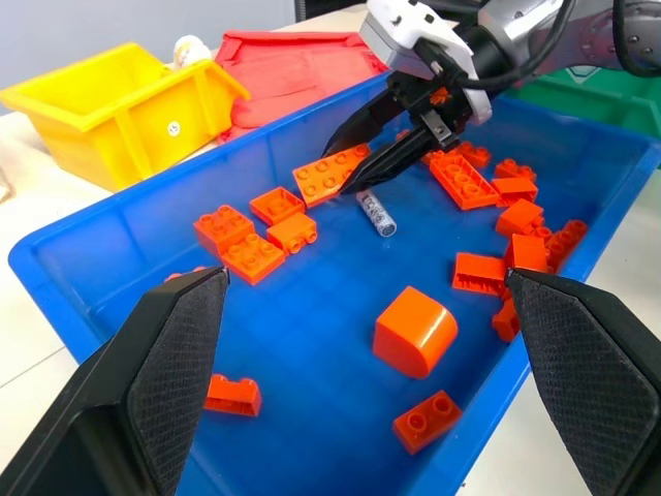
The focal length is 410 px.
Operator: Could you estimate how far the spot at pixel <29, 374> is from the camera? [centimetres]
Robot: About 22.5 centimetres.
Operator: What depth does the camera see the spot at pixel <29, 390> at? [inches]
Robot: It's roughly 8.6 inches from the lens.
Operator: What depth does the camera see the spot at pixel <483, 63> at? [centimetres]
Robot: 25.5 centimetres or so.
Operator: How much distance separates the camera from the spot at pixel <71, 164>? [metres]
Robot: The camera is 0.368 metres from the spot at pixel <71, 164>.
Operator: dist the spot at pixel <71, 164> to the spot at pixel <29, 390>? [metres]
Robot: ~0.226 metres
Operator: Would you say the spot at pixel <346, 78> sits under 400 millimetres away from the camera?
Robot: No.
